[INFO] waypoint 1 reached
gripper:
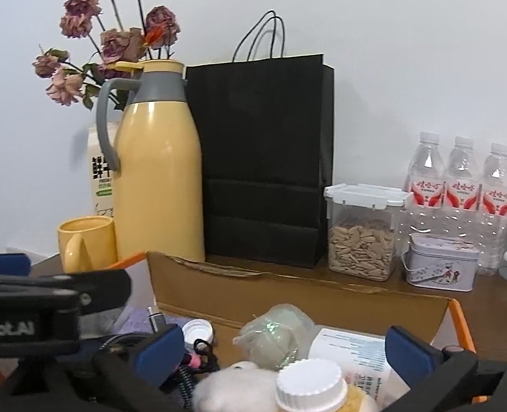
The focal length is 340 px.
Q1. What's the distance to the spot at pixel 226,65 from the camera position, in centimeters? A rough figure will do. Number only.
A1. 53

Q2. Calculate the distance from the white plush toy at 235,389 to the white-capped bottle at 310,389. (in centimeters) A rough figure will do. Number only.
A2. 5

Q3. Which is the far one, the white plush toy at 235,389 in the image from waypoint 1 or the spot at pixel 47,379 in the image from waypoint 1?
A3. white plush toy at 235,389 in the image from waypoint 1

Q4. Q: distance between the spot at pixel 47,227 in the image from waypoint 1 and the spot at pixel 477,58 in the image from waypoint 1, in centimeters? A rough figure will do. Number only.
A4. 120

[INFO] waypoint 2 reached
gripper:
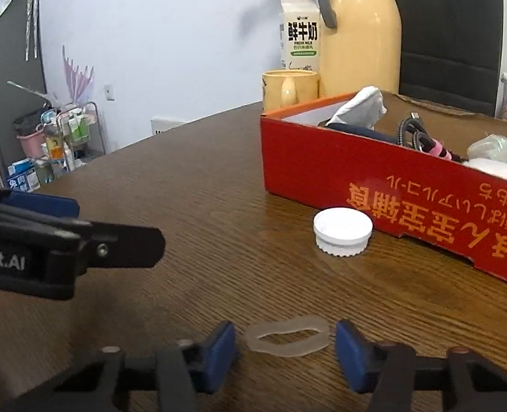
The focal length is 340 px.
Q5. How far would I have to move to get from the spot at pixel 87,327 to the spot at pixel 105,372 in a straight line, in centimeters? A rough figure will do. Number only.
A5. 13

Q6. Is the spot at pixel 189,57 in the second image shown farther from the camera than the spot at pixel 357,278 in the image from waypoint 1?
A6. yes

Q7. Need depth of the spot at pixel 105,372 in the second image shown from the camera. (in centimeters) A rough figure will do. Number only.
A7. 7

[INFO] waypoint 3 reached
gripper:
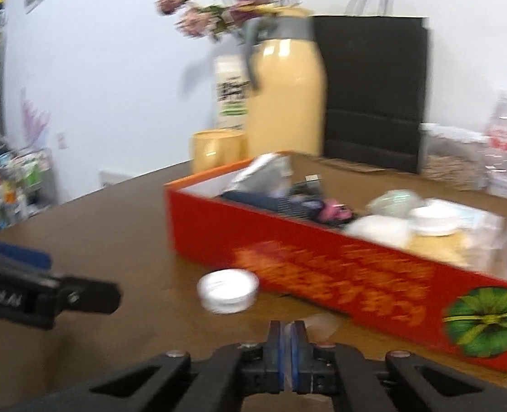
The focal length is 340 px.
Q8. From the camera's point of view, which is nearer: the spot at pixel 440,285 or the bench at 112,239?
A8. spot at pixel 440,285

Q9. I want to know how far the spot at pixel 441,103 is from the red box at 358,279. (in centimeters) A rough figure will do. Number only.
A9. 56

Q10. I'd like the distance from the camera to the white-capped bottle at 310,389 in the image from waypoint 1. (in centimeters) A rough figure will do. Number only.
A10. 15

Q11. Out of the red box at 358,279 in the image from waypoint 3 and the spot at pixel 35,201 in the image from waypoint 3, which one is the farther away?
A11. spot at pixel 35,201 in the image from waypoint 3

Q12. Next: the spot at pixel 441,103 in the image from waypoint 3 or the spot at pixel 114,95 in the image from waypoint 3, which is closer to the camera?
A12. spot at pixel 441,103 in the image from waypoint 3

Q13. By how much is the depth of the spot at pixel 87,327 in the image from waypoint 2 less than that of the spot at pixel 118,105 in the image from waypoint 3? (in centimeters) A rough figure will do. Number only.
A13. 100

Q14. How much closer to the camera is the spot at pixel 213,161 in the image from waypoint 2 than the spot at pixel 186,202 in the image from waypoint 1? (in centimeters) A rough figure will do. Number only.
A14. 8

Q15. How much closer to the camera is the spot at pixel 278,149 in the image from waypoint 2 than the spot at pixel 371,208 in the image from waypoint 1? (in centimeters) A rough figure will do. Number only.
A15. 17

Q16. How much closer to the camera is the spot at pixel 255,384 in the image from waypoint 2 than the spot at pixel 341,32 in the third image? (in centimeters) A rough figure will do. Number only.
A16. 45

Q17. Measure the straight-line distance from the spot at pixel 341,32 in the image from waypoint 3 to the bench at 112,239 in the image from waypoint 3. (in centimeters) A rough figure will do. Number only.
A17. 55

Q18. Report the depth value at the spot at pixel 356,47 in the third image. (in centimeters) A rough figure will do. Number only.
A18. 58

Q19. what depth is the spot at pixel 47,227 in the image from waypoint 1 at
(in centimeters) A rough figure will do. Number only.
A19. 95

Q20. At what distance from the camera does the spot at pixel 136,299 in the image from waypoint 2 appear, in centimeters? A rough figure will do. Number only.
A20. 20

